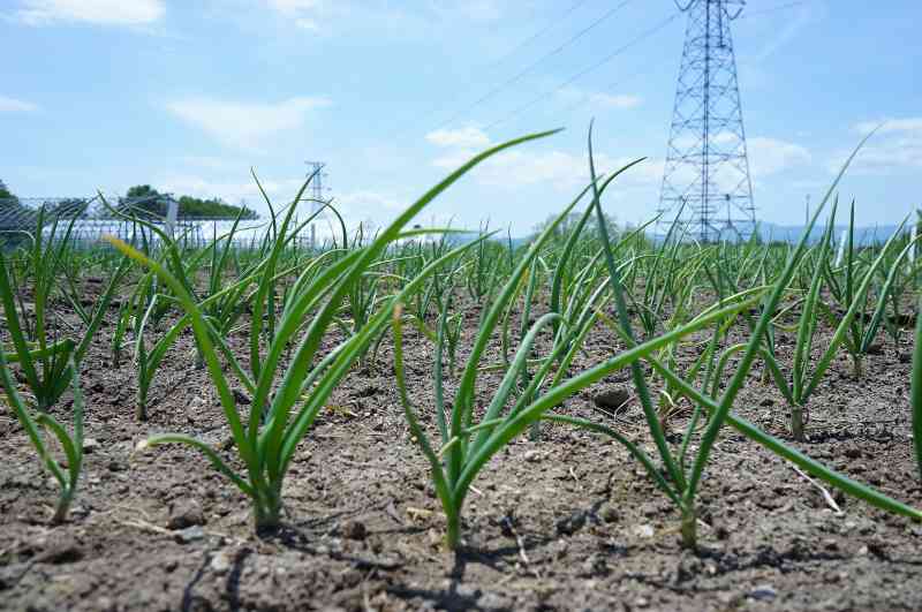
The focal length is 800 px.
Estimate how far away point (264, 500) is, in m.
0.584
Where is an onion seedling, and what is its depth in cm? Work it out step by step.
Location: (305, 368)
Endpoints: (212, 465), (544, 133)
Size in pixels = sqrt((544 - 212)^2 + (465 - 133)^2) = 470 px
Physical size ≈ 34.0 cm
Distance from the camera = focal length * physical size / size in pixels = 800 * 34.0 / 470 = 57.9 cm
